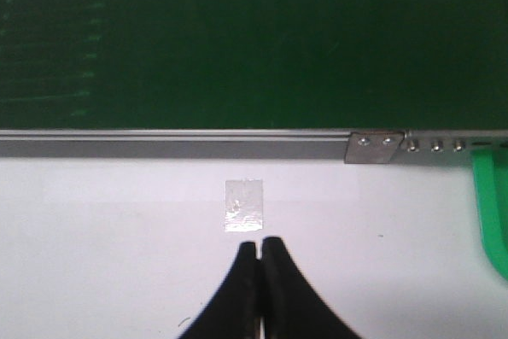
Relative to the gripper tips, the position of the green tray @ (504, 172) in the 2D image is higher.
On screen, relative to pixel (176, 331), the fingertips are higher.
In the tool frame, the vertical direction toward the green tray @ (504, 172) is down.
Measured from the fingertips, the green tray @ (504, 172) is 0.267 m away.
